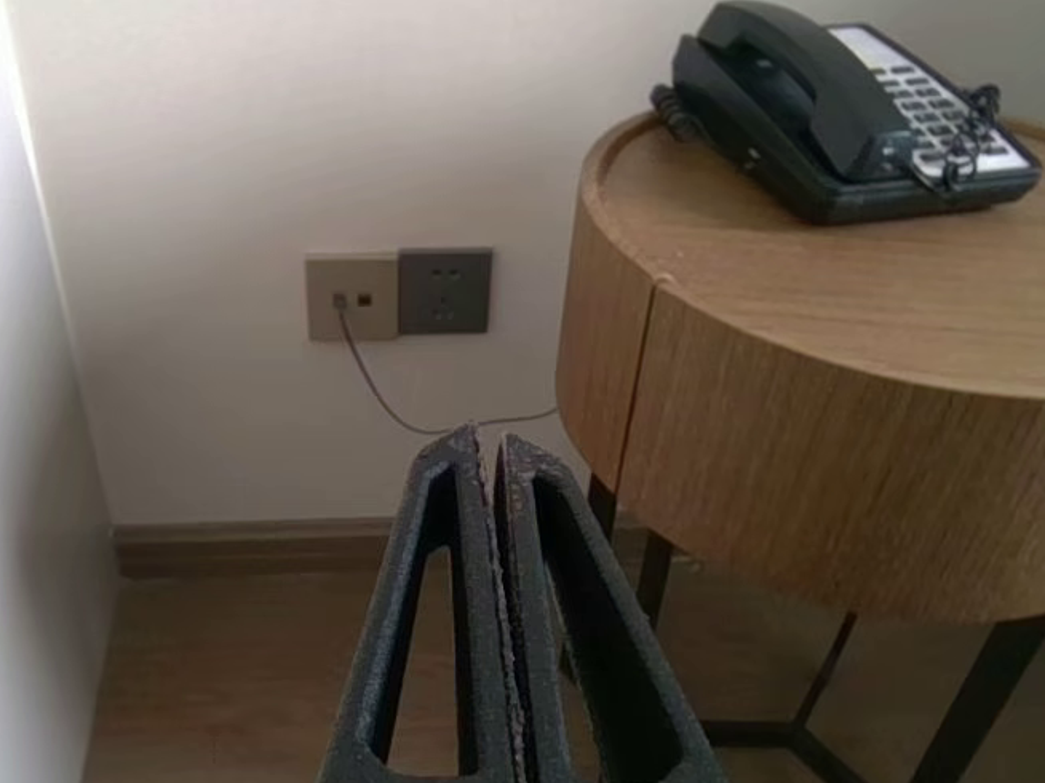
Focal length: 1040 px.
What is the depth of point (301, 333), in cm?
100.9
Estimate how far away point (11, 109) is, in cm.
80.9
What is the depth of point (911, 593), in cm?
57.1
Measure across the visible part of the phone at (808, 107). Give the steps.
Real size ≈ 23.6 cm
Edges: (680, 44), (999, 202)
Size in the image = sqrt((999 - 680)^2 + (202 - 44)^2) = 356 px
